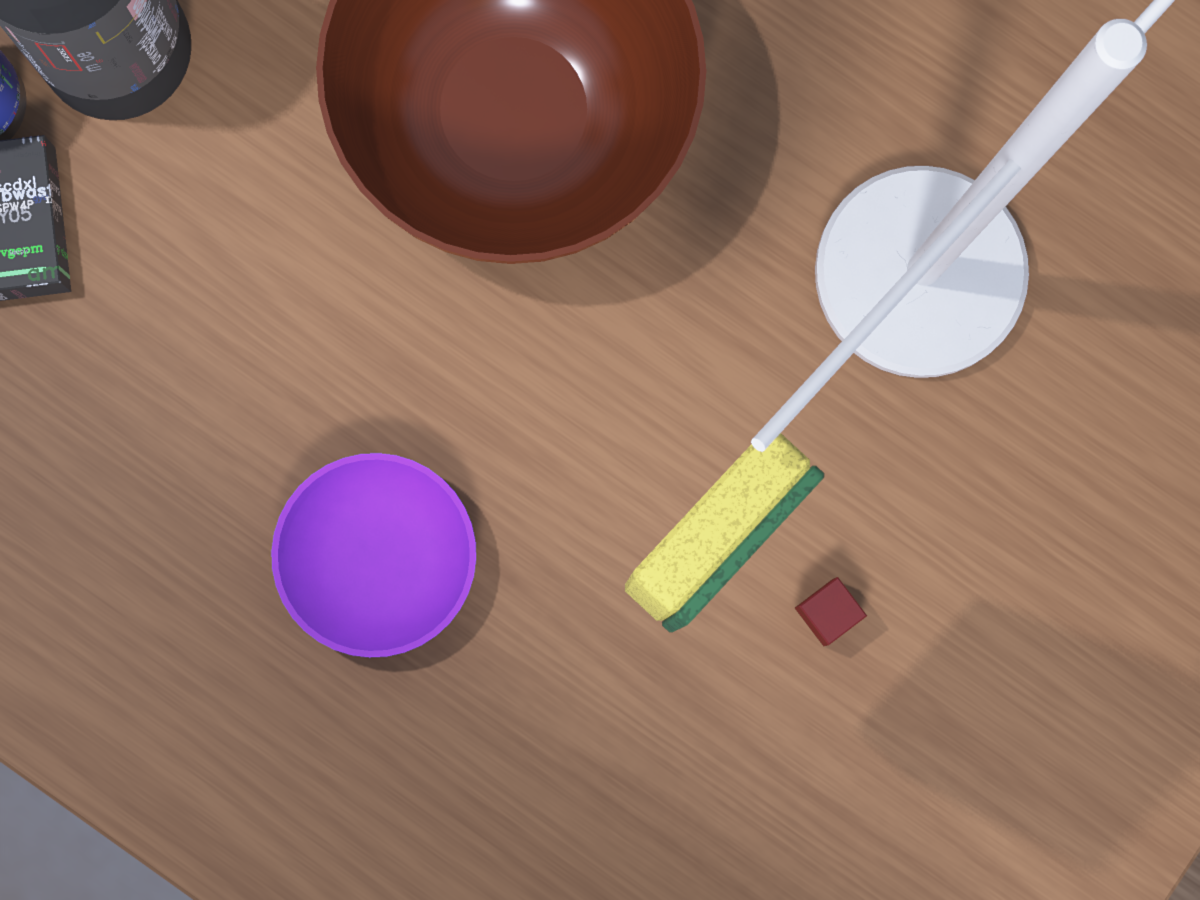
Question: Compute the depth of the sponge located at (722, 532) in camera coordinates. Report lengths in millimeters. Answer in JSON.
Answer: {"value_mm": 814}

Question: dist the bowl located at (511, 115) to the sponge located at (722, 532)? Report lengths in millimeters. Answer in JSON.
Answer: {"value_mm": 396}

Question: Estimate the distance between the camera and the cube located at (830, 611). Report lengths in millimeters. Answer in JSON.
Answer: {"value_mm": 1105}

